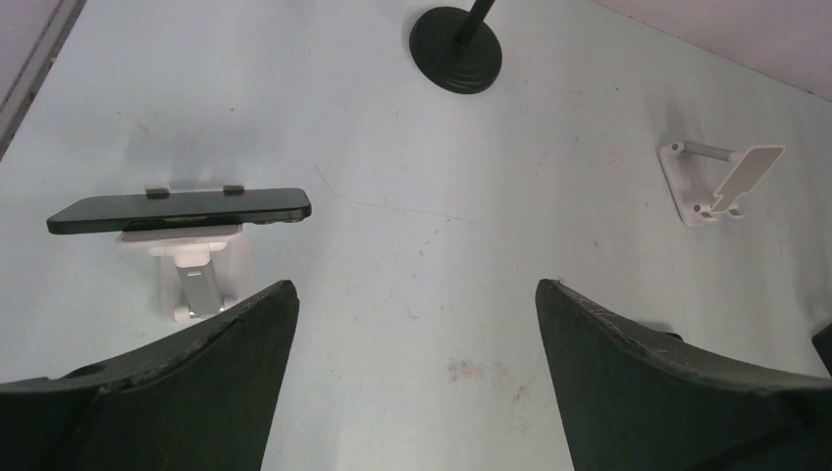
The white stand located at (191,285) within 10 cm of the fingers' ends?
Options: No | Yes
No
